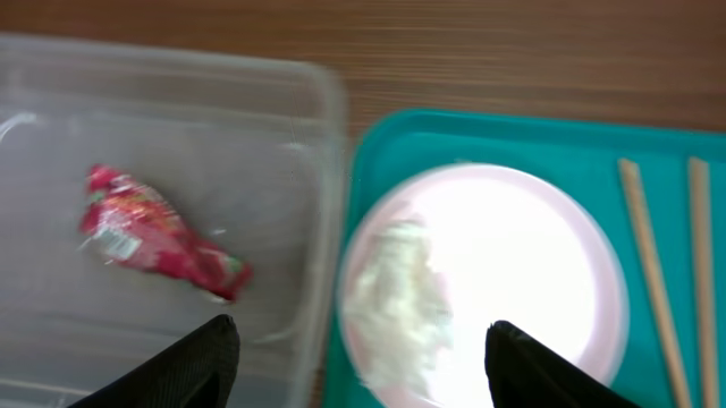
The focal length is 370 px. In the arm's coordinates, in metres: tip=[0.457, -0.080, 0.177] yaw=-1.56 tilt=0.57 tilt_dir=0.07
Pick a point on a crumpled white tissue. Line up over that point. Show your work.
Crumpled white tissue: at (390, 282)
Going straight down, the gripper lands at: (372, 280)
Offset right in the picture ≈ 0.012 m
Offset up in the picture ≈ -0.002 m
Picture right, in the arm's axes = (cos(yaw), sin(yaw)) = (cos(-1.56), sin(-1.56)) = (0.011, -1.000)
Picture up, in the arm's axes = (-sin(yaw), cos(yaw)) = (1.000, 0.011)
Move = offset right × picture right + offset up × picture up = 0.012 × (0.011, -1.000) + (-0.002) × (1.000, 0.011) = (-0.002, -0.012) m
Goal = tip + move = (0.457, -0.080) + (-0.002, -0.012) = (0.455, -0.092) m
Length of the move = √((-0.002)² + (-0.012)²) = 0.012 m
Lined up already (within 0.02 m)? 0.012 < 0.02, so yes
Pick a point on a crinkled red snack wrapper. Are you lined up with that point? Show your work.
Crinkled red snack wrapper: at (159, 236)
Going straight down, the gripper lands at: (372, 280)
Offset right in the picture ≈ -0.145 m
Offset up in the picture ≈ 0.030 m
Picture right, in the arm's axes = (cos(yaw), sin(yaw)) = (cos(-1.56), sin(-1.56)) = (0.011, -1.000)
Picture up, in the arm's axes = (-sin(yaw), cos(yaw)) = (1.000, 0.011)
Move = offset right × picture right + offset up × picture up = -0.145 × (0.011, -1.000) + 0.030 × (1.000, 0.011) = (0.028, 0.145) m
Goal = tip + move = (0.457, -0.080) + (0.028, 0.145) = (0.485, 0.065) m
Length of the move = √(0.028² + 0.145²) = 0.148 m
Lined up (within 0.02 m)? 0.148 ≥ 0.02, so no
